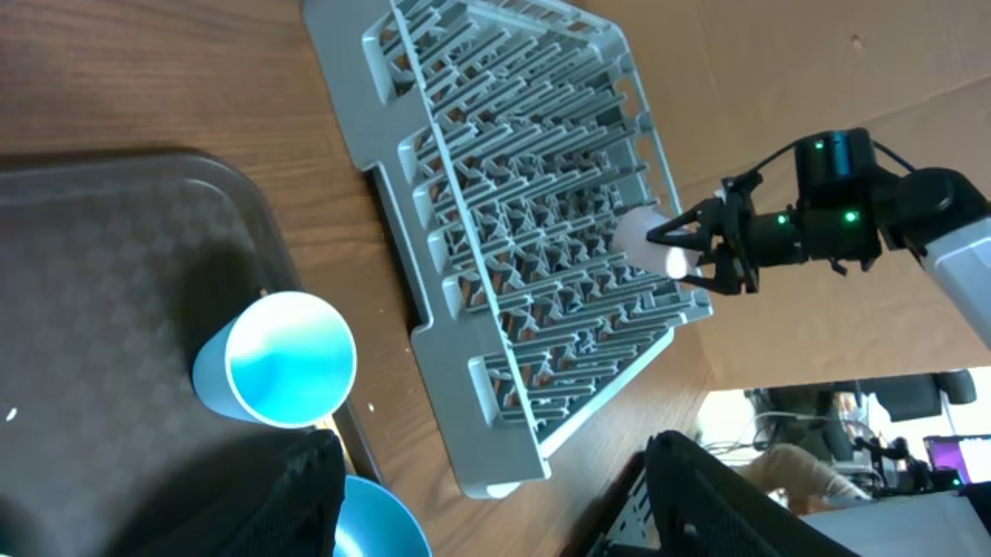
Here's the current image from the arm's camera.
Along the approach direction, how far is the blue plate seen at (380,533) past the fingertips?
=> 0.172m along the approach axis.
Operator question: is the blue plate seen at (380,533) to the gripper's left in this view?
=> Yes
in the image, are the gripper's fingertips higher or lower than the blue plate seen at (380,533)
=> The gripper's fingertips are higher in the image.
